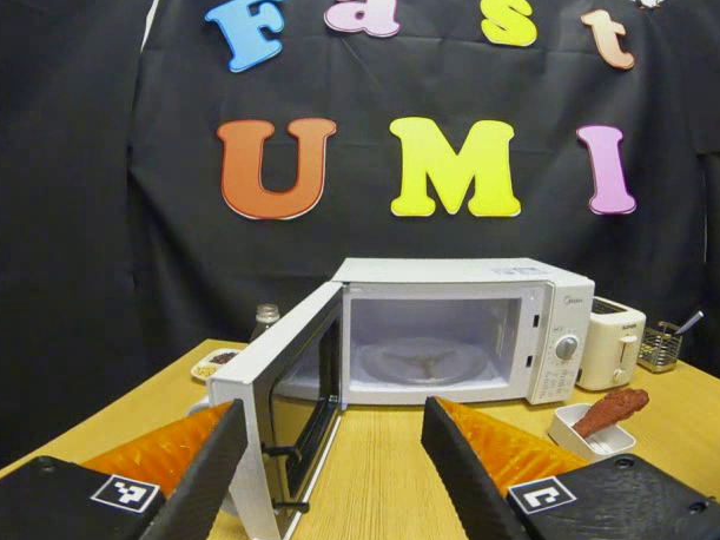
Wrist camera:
Camera-to-pixel (585, 104) range? Answer: 33.2 inches
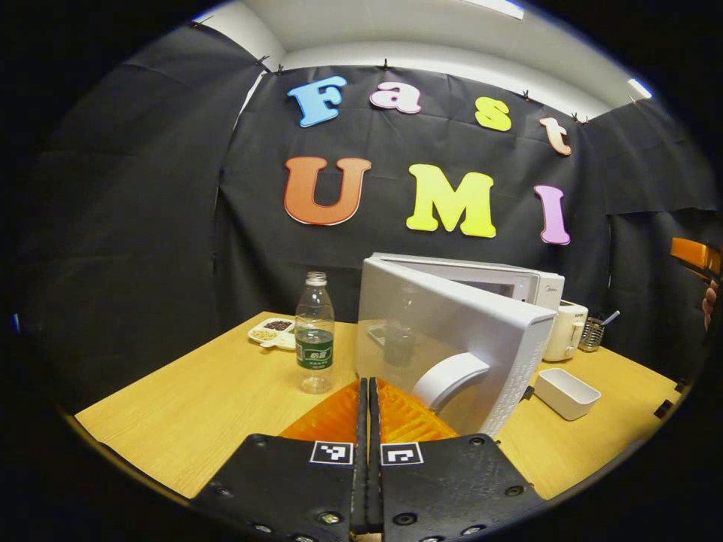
Camera-to-pixel (477, 205) range? Answer: 30.9 inches
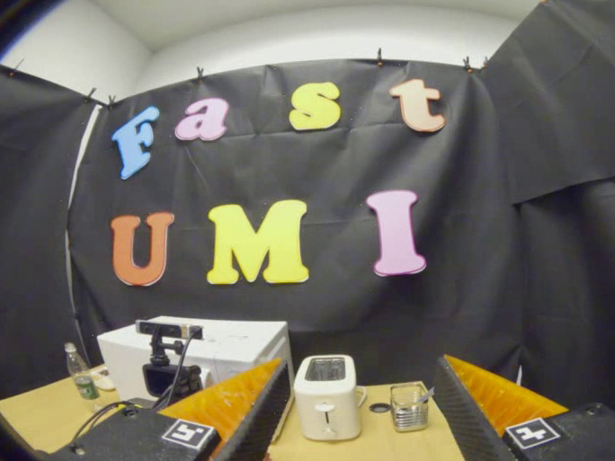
Camera-to-pixel (260, 235) range? Answer: 38.3 inches
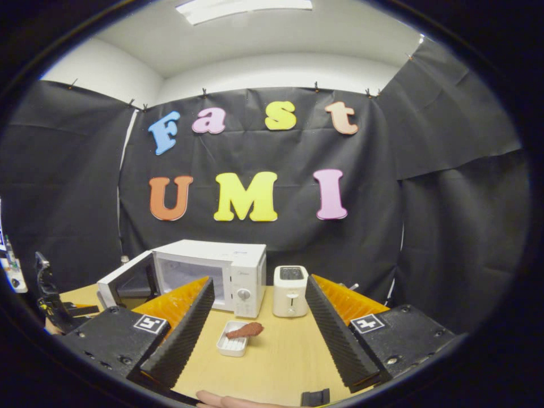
Camera-to-pixel (294, 344) range? Answer: 14.5 inches
